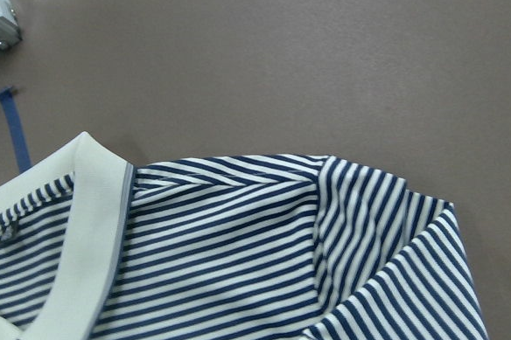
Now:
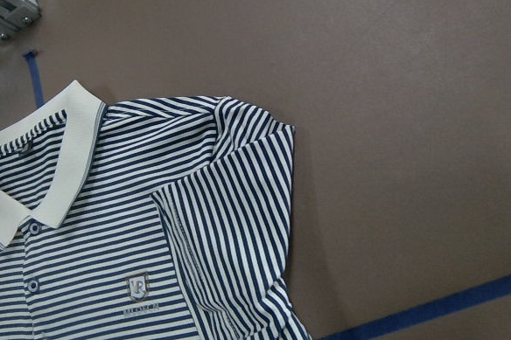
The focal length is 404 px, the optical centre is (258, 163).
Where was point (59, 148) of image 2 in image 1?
[62, 231]
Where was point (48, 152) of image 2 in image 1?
[45, 239]
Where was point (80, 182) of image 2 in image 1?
[102, 286]
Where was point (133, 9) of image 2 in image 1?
[164, 31]
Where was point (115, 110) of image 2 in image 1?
[150, 175]
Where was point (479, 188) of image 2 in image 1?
out of view
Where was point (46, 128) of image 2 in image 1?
[41, 204]
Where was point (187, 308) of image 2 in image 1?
out of view
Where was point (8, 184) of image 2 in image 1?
out of view
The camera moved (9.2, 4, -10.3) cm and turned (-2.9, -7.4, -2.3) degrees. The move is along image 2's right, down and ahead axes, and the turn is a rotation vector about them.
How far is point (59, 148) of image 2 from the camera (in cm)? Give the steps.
Match in image 1: (62, 231)
Lens distortion: small
Without the rotation = (62, 231) rotated by (2.9, 7.4, 2.3) degrees = (122, 201)
Shift in x = 122 - 59 = 63 px
Pixels from centre = 122 - 258 = -136 px
Depth = (focal length * move right - pixels from centre * move ahead) / shift = (404 * 9.2 - (-136) * (-10.3)) / 63 = (3716.8 - 1400.8) / 63 = 2316 / 63 = 36.8 cm
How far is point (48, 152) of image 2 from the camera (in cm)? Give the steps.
Match in image 1: (45, 239)
Lens distortion: small
Without the rotation = (45, 239) rotated by (2.9, 7.4, 2.3) degrees = (107, 207)
Shift in x = 107 - 48 = 59 px
Pixels from centre = 107 - 258 = -151 px
Depth = (focal length * move right - pixels from centre * move ahead) / shift = (404 * 9.2 - (-151) * (-10.3)) / 59 = (3716.8 - 1555.3) / 59 = 2161.5 / 59 = 36.6 cm
